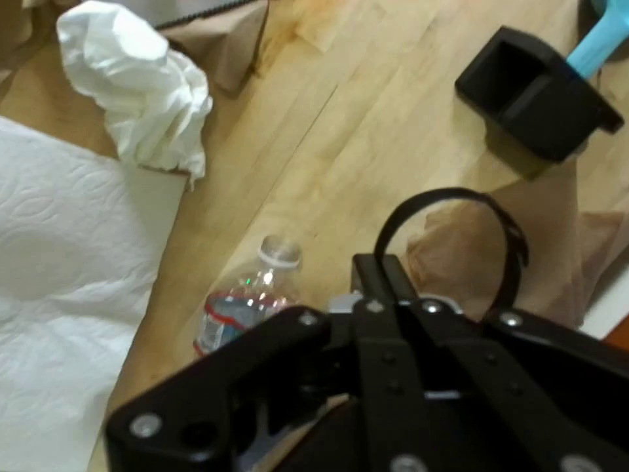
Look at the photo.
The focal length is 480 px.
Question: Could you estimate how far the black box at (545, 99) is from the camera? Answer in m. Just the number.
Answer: 0.289

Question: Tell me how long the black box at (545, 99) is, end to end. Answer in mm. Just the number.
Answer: 89

